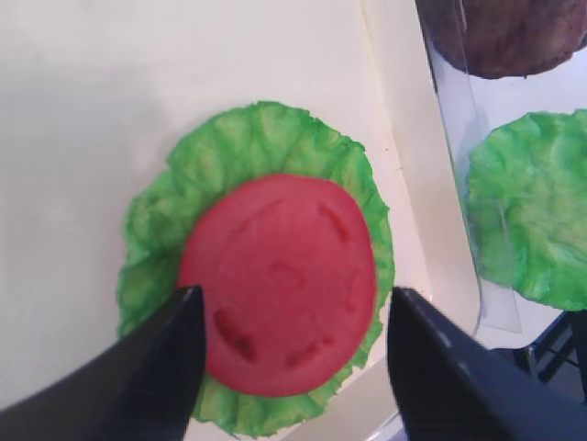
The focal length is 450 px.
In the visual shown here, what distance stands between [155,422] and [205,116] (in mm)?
119

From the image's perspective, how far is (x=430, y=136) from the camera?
0.22m

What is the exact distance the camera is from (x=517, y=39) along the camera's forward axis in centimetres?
19.5

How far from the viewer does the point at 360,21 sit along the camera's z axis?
21.5 centimetres

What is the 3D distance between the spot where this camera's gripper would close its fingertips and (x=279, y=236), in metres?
0.03

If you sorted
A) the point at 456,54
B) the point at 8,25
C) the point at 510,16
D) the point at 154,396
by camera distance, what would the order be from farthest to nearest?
the point at 456,54, the point at 510,16, the point at 8,25, the point at 154,396

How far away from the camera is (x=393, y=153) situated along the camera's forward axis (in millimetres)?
233

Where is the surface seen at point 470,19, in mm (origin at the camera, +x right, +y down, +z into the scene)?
(83, -84, 213)

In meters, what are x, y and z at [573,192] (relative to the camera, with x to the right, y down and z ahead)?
(0.144, -0.004, 0.234)

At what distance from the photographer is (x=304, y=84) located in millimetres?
200

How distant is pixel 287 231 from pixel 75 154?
0.08m

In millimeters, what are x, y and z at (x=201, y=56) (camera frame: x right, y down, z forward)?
(-36, -55, 174)

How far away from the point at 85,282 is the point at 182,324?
7.6cm

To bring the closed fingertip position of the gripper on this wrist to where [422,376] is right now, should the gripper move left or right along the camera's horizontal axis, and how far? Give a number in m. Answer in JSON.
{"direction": "right", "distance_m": 0.026}

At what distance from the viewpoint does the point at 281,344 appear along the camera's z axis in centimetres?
14.6

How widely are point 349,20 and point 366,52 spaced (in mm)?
17

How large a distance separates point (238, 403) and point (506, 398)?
0.12 m

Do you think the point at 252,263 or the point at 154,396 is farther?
the point at 252,263

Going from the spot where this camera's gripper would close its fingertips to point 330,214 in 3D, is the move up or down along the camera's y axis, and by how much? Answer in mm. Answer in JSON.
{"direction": "up", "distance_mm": 23}

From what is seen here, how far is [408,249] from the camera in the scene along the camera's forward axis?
0.24m

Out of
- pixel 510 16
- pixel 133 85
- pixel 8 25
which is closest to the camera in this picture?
pixel 8 25

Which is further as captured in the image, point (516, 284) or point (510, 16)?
point (516, 284)

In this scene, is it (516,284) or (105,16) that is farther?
(516,284)

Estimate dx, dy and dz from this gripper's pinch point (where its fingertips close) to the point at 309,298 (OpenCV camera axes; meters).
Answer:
(0.004, 0.005, 0.028)

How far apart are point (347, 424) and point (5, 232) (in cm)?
15.9

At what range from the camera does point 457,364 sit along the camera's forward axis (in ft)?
0.26

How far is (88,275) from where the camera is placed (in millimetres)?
156
